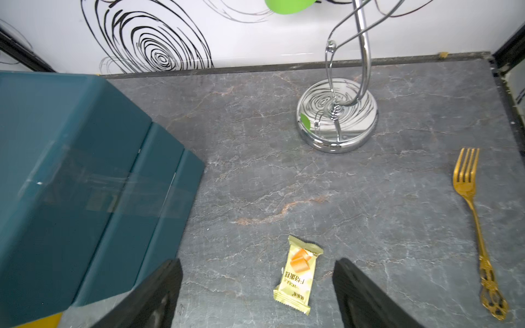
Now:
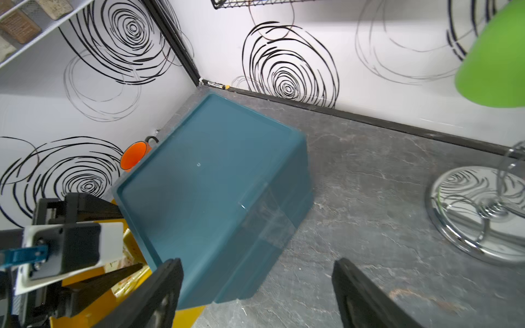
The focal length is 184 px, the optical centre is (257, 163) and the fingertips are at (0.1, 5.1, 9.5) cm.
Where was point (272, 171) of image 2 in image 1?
[73, 130]
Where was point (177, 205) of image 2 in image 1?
out of view
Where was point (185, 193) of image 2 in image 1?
out of view
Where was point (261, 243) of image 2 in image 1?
[126, 219]
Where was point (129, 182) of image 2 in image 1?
out of view
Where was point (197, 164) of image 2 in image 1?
out of view
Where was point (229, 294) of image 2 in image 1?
[105, 290]
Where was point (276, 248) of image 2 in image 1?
[170, 219]
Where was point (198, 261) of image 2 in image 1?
out of view
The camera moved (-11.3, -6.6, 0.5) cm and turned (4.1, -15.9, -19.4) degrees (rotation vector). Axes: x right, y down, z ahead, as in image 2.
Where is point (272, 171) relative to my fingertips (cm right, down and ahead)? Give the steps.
Same point in image 1: (73, 130)
Lens distortion: small
Corrected for the turn = (73, 130) rotated by (-4.1, 15.9, 19.4) degrees = (170, 108)
Disparity in x = 170 - 272 = -102 px
Pixels from centre = 170 - 257 = -87 px
Depth = (focal length × move right - pixels from centre × move ahead) / disparity = (184 × (-11.3) - (-87) × 0.5) / (-102) = (-2079.2 - (-43.5)) / (-102) = -2035.7 / (-102) = 20.0 cm
Right of the camera = (x - centre x) × depth / focal length = (272 - 257) × 20.0 / 184 = 1.6 cm
Down from the camera = (y - centre y) × depth / focal length = (171 - 163) × 20.0 / 184 = 0.9 cm
From the fingertips = (right, down, depth) - fingertips = (1.6, 0.9, 20.0) - (0.1, 5.1, 9.5) = (1.5, -4.2, 10.5) cm
Between the fingers? no
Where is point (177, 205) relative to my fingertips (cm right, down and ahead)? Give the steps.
Same point in image 1: out of view, so can't triangulate
Depth ≈ 21.2 cm
Right of the camera ≈ -9.2 cm
Down from the camera ≈ 4.5 cm
From the fingertips = (right, down, depth) - fingertips = (-9.2, 4.5, 21.2) - (0.1, 5.1, 9.5) = (-9.3, -0.6, 11.7) cm
Between the fingers? no
